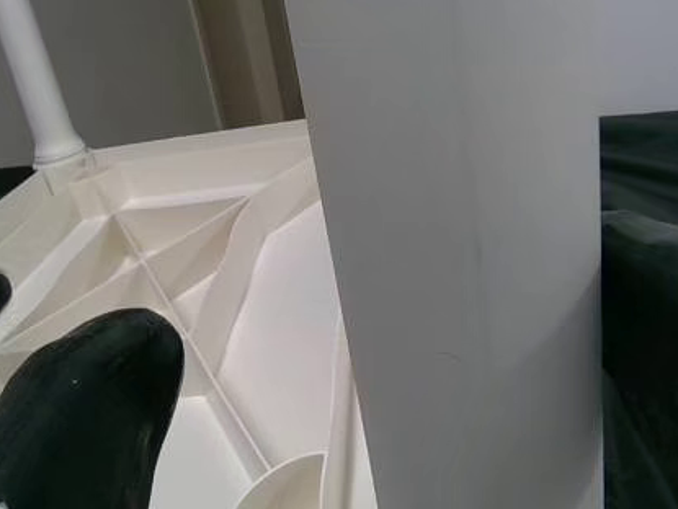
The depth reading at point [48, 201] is 528 millimetres.
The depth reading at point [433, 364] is 81 millimetres.
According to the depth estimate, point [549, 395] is 83 millimetres from the camera.
